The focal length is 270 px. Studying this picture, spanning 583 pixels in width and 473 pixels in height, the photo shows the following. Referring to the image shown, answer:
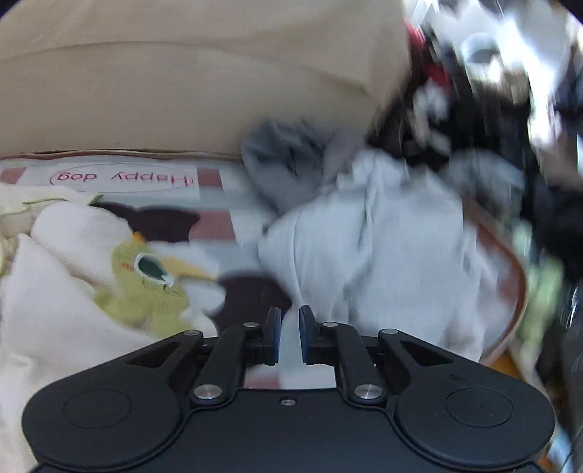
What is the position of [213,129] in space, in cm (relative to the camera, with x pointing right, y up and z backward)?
(-13.6, 24.4, -47.7)

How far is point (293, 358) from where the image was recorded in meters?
0.287

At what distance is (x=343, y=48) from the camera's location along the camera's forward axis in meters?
0.419

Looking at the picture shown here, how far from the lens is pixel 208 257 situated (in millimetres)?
346

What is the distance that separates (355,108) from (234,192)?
1.082 feet

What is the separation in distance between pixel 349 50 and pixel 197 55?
29.5 centimetres

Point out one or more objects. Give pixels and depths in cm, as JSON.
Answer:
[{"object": "dark grey garment", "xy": [288, 164], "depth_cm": 50.6}]

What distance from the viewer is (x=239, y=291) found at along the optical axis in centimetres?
32.6

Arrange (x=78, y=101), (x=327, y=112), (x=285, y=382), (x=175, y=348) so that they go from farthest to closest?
(x=327, y=112) → (x=78, y=101) → (x=285, y=382) → (x=175, y=348)

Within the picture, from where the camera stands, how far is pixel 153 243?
0.329 m

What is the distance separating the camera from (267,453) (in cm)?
4.1

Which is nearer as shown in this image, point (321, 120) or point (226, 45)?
point (226, 45)

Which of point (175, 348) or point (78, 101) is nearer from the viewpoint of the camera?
point (175, 348)

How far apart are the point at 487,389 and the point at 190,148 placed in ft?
1.829

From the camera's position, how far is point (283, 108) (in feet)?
1.602

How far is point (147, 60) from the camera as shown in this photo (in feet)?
1.096

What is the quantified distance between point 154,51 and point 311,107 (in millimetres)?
330

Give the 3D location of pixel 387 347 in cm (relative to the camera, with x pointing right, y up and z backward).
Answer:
(3.4, -3.0, -8.0)
